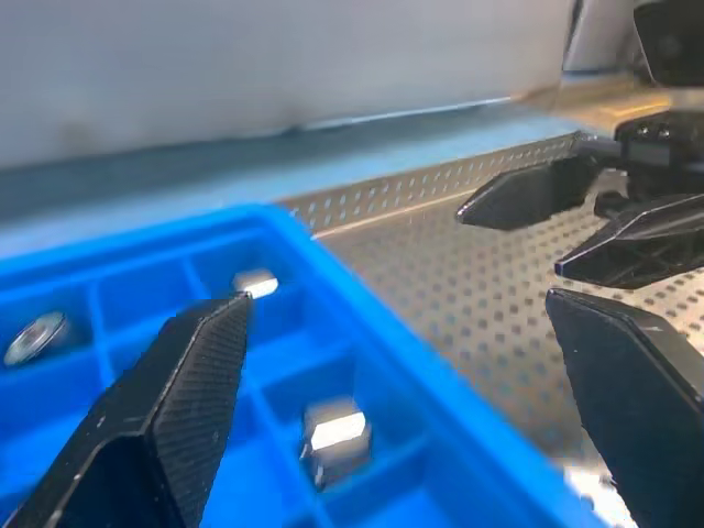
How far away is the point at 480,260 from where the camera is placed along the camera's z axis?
0.337 metres

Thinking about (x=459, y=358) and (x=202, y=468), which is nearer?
(x=202, y=468)

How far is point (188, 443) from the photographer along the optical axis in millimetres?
68

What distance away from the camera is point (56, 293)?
0.225m

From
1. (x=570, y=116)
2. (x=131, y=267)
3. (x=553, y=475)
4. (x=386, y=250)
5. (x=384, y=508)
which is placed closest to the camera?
(x=553, y=475)

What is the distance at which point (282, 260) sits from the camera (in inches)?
10.11

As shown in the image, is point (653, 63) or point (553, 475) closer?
point (553, 475)

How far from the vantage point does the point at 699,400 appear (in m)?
0.060

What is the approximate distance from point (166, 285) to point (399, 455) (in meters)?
0.166

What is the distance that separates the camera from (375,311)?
194 millimetres

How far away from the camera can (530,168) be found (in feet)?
0.661

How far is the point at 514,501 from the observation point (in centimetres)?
13.4

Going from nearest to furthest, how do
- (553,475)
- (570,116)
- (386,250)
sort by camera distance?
(553,475) < (386,250) < (570,116)

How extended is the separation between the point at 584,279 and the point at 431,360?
6.4 cm

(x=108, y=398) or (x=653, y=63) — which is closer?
(x=108, y=398)

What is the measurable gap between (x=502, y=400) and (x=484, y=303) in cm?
8.5

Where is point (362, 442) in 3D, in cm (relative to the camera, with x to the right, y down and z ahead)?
(0.4, 6.9, 17.0)

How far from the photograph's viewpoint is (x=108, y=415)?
60mm

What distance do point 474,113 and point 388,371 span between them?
609 mm

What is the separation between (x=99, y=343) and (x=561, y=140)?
20.00 inches

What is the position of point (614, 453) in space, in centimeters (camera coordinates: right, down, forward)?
(4.7, 3.3, 7.6)

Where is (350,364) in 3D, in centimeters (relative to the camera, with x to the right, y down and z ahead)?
(-0.1, 4.5, 20.1)

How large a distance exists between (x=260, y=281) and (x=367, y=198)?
161 mm
